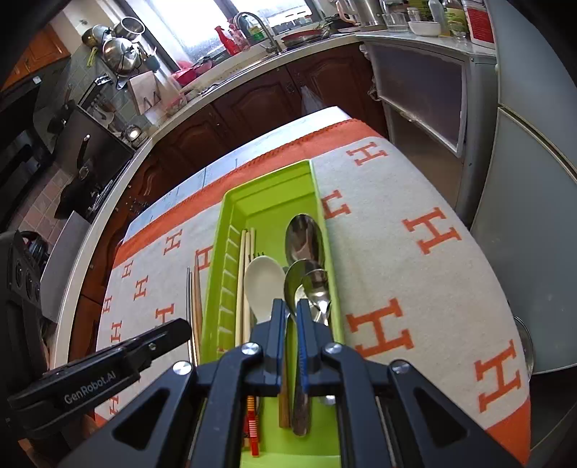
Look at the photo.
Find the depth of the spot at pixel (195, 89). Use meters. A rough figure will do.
approximately 1.05 meters
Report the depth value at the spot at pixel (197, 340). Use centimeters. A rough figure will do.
approximately 22 centimeters
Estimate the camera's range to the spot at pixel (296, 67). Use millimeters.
approximately 707 millimeters
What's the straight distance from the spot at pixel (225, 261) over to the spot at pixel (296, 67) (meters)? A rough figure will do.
approximately 0.93 meters
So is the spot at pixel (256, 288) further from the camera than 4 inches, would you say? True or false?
true
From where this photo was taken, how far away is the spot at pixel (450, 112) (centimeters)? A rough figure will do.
approximately 40 centimeters
